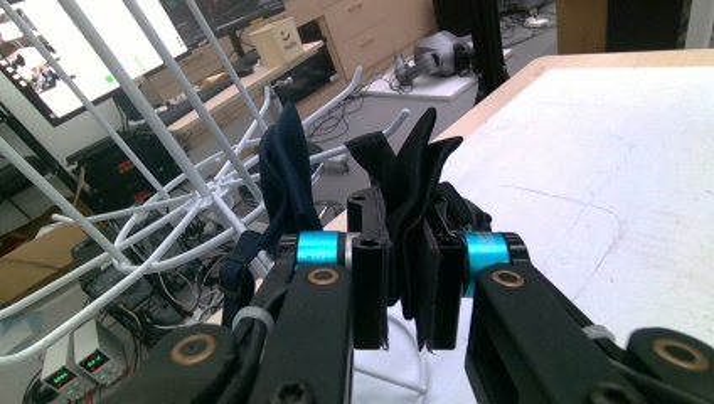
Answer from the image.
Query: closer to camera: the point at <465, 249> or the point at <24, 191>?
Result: the point at <465, 249>
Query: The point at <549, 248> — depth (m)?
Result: approximately 0.34m
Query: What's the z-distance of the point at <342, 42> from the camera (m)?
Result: approximately 2.86m
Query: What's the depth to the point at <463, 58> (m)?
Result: approximately 2.38m
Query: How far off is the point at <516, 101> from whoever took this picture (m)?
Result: approximately 0.58m
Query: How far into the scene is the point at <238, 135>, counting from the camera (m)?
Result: approximately 1.88m
